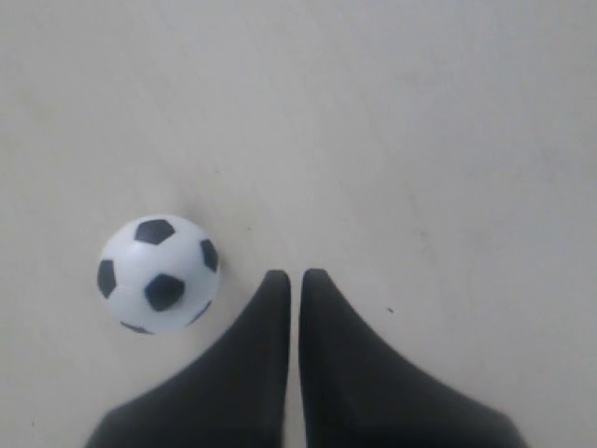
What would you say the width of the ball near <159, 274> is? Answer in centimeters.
3.2 cm.
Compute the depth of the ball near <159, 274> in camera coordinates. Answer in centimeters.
12.0 cm.
